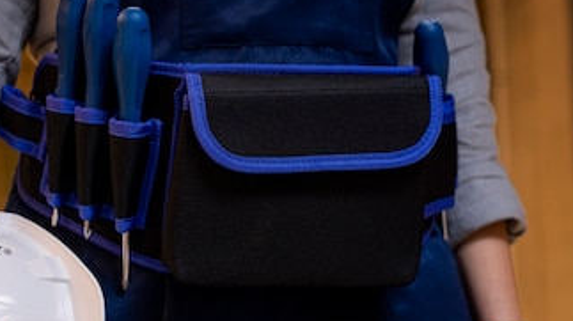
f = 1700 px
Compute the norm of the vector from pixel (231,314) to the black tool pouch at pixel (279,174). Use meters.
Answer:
0.109 meters
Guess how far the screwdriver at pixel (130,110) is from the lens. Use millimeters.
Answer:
1203 millimeters
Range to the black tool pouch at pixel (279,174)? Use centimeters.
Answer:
118.4 centimeters
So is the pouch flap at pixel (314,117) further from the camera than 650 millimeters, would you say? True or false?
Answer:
true
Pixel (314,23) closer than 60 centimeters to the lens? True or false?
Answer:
false
